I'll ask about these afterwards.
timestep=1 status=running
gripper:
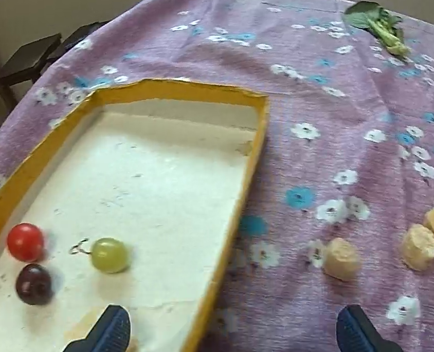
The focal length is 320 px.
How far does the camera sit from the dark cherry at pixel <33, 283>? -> approximately 17.8 centimetres
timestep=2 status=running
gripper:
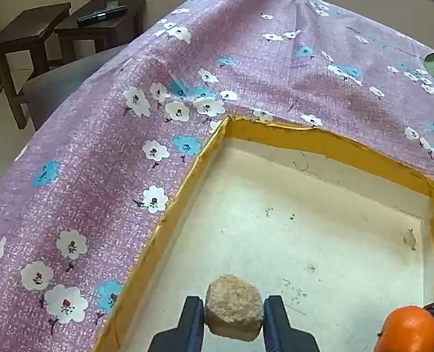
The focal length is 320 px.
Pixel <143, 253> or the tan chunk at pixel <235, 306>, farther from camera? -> pixel <143, 253>
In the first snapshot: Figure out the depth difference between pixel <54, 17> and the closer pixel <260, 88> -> approximately 100.7 centimetres
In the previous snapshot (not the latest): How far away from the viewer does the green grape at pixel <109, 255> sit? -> approximately 19.3 centimetres
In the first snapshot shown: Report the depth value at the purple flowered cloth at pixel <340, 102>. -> approximately 30.9 centimetres
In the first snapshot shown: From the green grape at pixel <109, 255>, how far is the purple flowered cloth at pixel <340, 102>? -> approximately 26.4 centimetres
